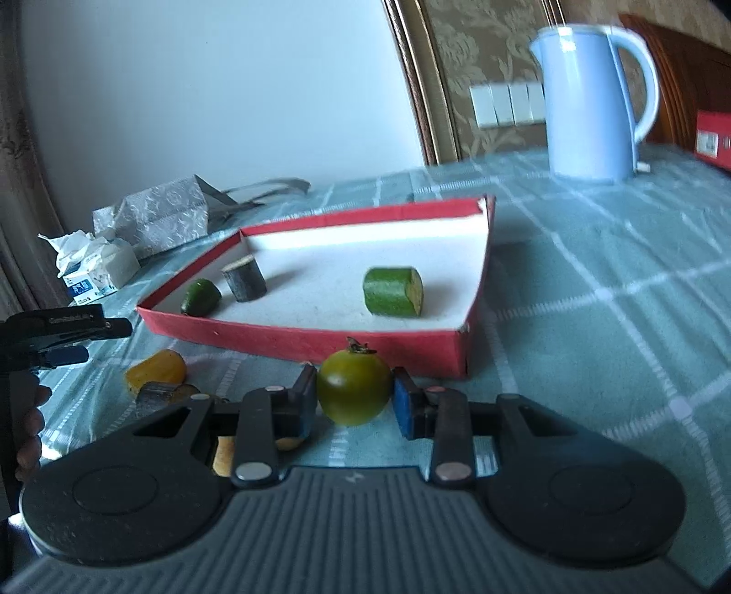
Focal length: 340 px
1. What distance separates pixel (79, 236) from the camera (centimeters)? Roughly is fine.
46
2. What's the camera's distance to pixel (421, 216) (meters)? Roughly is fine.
0.33
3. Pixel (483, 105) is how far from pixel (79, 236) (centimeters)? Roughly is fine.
84
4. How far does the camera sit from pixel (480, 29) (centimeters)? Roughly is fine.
53
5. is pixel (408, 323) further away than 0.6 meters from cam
No
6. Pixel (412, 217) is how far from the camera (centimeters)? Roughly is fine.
33
